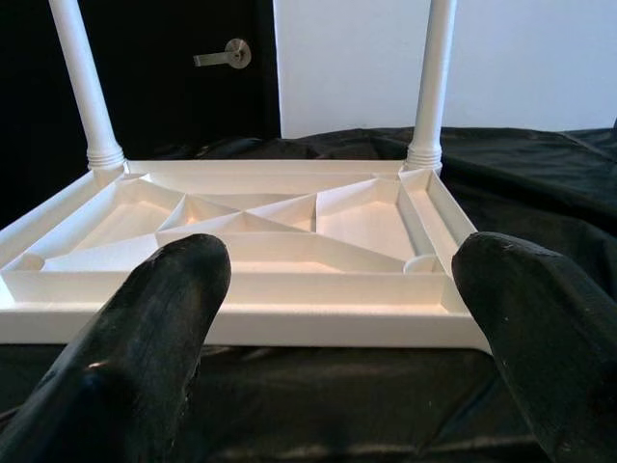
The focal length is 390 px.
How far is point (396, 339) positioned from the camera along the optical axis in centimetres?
28.5

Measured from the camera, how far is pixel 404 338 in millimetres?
284

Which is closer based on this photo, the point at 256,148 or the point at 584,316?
the point at 584,316

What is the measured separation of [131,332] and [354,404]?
0.219m

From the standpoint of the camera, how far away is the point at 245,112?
78.8 centimetres

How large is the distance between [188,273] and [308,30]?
30.28 inches

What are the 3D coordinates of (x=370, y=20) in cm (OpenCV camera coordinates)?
(11.0, -40.2, 73.4)

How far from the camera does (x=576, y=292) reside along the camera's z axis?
66 mm

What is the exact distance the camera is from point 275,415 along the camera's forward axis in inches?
9.69

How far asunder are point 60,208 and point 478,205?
0.488m

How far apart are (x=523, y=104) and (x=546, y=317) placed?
871 mm

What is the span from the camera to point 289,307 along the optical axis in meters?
0.290

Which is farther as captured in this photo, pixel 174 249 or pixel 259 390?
pixel 259 390

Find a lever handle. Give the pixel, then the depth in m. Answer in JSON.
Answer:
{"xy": [224, 54], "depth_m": 0.748}

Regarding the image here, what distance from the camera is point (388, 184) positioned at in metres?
0.496

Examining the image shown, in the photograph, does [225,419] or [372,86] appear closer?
[225,419]

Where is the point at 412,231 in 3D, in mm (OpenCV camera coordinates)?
(105, -1, 410)

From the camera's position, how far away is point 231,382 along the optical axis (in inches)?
10.42
